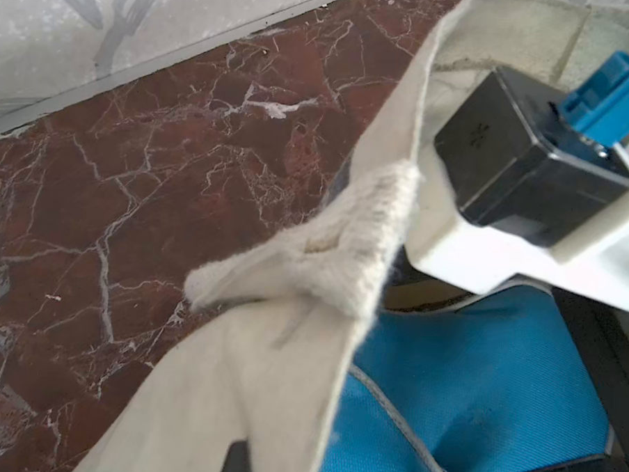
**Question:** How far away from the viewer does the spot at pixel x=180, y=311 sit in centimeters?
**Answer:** ~37.4 cm

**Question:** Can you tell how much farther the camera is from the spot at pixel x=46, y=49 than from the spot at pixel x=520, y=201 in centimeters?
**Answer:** ~29.3 cm

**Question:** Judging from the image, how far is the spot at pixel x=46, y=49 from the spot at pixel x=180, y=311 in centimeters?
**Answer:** ~26.0 cm

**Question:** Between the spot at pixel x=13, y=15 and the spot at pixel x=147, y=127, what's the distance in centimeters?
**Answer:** ~14.0 cm

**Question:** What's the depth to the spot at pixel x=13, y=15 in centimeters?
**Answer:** ~35.3 cm

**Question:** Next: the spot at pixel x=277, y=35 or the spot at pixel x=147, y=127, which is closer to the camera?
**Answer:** the spot at pixel x=147, y=127

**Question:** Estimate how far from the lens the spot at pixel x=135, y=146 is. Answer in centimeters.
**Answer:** ~42.2 cm

